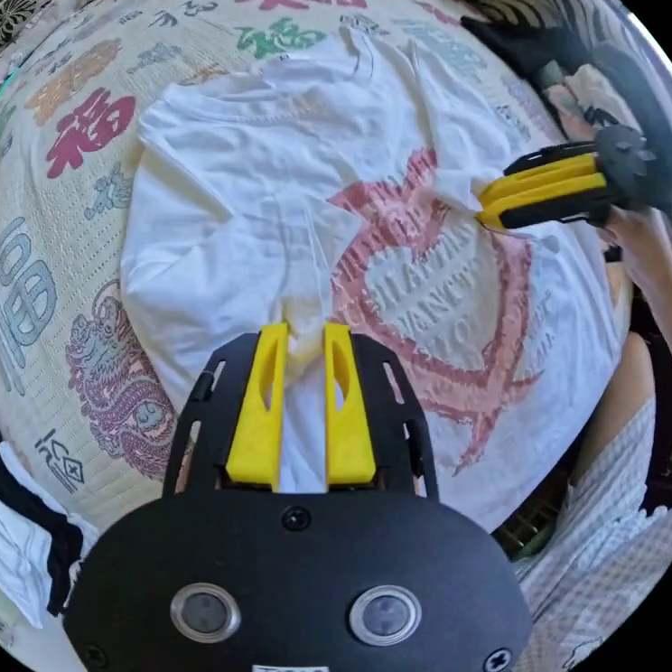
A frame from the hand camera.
Prompt: At what distance from the camera does the surface at 395,308 appear? No need to be exact.
Response: 203 mm

Prompt: At what distance from the camera does the surface at 409,128 appear? No need to be exact.
Response: 196 mm

Prompt: At what distance from the camera does the surface at 498,146 appear? No need to be exact.
Response: 226 mm

Prompt: At what distance from the camera does the surface at 143,183 appear? No need to be exact.
Response: 147 mm

Prompt: At what distance from the camera does the surface at 356,198 appear? No need to be exact.
Response: 188 mm

Prompt: At what distance from the camera does the surface at 99,403 appear? No need to be exact.
Response: 153 mm

Prompt: Please compute the straight-line distance between the surface at 356,198 and the surface at 259,458. No need to be exact.
Response: 194 mm

Prompt: Estimate the distance from the camera to the surface at 259,458. No need to be exact.
Response: 64 mm

